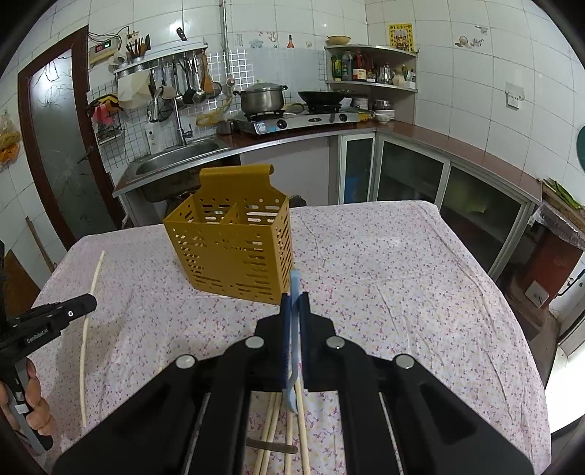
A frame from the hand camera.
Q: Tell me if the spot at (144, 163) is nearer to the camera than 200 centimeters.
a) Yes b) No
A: a
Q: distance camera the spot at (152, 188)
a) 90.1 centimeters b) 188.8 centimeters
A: a
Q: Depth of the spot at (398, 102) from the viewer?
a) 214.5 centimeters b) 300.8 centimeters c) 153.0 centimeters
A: c
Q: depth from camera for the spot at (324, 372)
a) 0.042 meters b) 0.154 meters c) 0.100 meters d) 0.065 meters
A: d
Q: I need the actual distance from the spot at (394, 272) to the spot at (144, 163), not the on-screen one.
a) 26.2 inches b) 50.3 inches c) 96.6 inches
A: b
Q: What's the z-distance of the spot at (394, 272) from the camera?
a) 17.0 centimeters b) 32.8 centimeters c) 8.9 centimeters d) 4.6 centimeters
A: b
